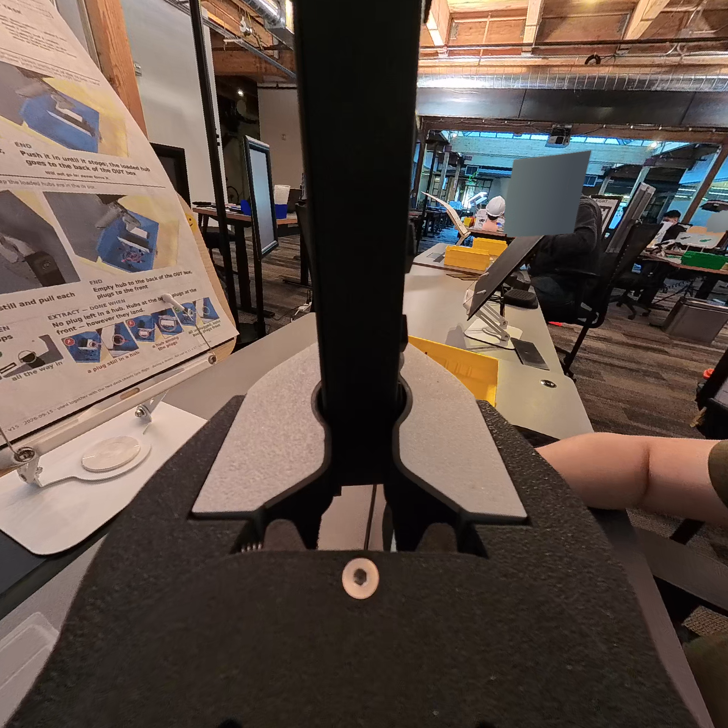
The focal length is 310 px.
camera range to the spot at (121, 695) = 38mm.
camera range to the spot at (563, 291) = 2012mm.
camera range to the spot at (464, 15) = 4521mm.
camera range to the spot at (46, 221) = 276mm.
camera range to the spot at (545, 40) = 4377mm.
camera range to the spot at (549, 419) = 605mm.
